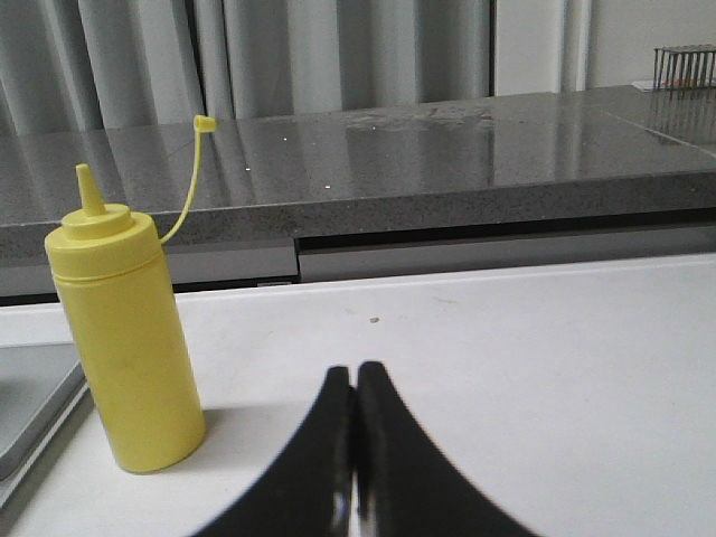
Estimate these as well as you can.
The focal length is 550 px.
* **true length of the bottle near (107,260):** 20 cm
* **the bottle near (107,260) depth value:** 31 cm
